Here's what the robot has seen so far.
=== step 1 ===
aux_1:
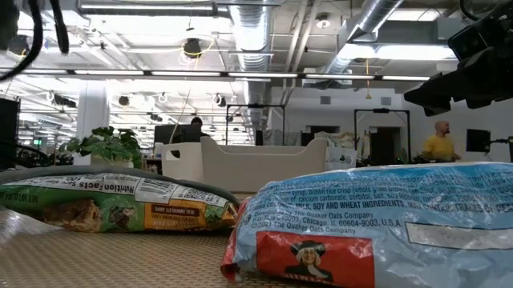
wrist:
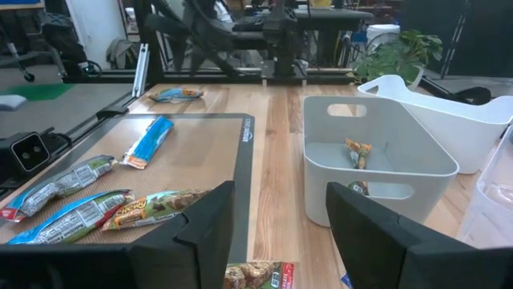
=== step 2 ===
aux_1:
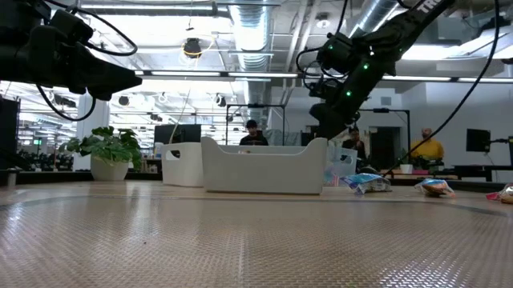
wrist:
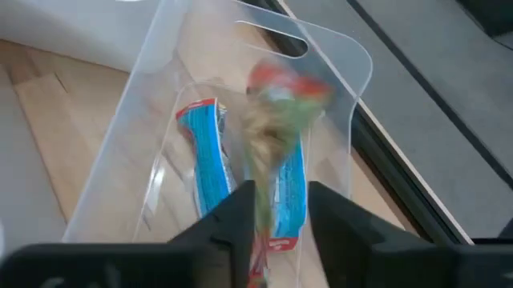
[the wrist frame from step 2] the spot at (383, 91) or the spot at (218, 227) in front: the spot at (218, 227)
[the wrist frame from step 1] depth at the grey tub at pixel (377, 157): 0.396 metres
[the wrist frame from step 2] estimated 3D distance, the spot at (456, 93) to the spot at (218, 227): 1.960 metres
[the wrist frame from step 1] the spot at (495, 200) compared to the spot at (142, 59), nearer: the spot at (495, 200)
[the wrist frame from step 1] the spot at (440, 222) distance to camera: 0.288 metres
